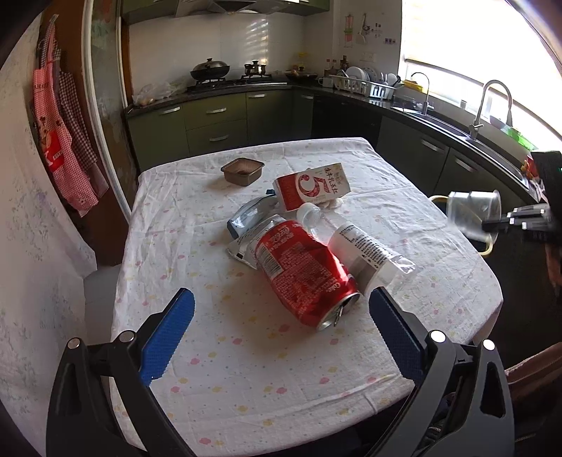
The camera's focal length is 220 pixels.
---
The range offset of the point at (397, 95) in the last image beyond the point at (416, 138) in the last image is 15.5in.
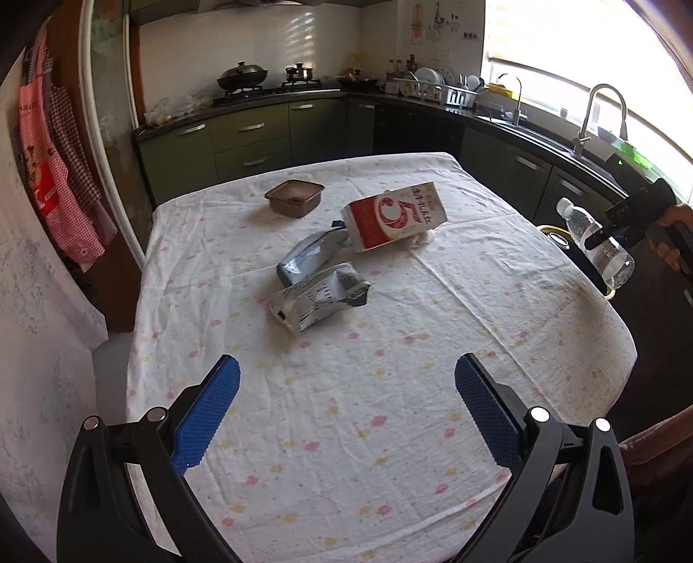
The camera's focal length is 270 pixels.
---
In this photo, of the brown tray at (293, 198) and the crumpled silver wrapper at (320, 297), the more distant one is the brown tray.
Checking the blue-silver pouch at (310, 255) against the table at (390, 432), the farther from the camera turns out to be the blue-silver pouch.
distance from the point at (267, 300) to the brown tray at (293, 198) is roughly 7.1in
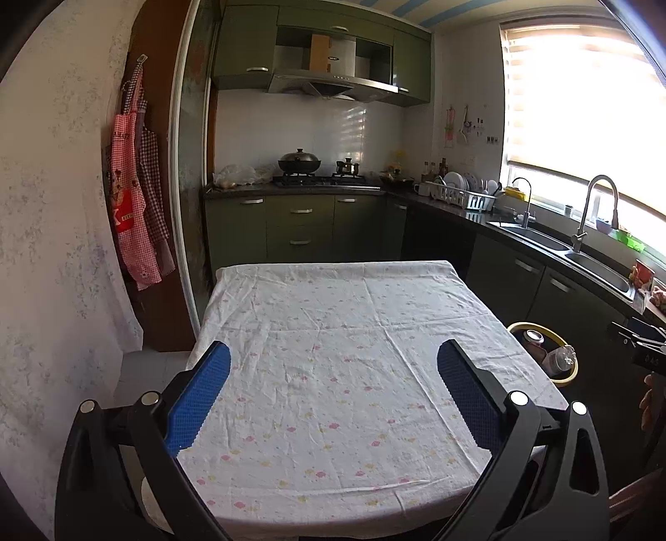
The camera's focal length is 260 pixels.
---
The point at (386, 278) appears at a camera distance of 24.7in.
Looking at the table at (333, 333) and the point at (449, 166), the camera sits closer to the table at (333, 333).
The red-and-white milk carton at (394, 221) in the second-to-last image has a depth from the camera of 10.8in.
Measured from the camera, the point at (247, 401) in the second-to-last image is 7.0in away.
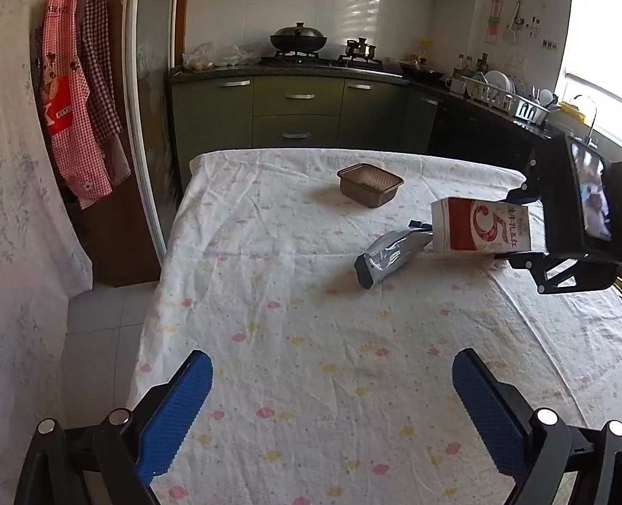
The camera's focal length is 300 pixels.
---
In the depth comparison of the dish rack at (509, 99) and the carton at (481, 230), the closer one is the carton.
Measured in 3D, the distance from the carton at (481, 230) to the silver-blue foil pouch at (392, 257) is 3.8in.
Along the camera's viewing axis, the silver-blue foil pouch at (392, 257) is 9.8in out.
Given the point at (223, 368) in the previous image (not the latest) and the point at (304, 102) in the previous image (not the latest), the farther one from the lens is the point at (304, 102) in the previous image (not the latest).
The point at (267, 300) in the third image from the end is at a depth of 9.8in.
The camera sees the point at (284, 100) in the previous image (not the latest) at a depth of 67.6in.
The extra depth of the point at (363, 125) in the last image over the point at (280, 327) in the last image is 51.8in.
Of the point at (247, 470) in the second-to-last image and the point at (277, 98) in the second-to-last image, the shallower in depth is the point at (247, 470) in the second-to-last image.
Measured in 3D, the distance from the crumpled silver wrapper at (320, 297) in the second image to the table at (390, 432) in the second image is 4.6in.
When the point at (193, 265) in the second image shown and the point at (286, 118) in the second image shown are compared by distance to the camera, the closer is the point at (193, 265) in the second image shown.
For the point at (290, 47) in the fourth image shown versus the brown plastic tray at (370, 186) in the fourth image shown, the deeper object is the point at (290, 47) in the fourth image shown.
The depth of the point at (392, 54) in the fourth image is 67.9in.
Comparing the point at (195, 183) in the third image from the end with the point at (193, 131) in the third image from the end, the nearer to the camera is the point at (193, 131) in the third image from the end.
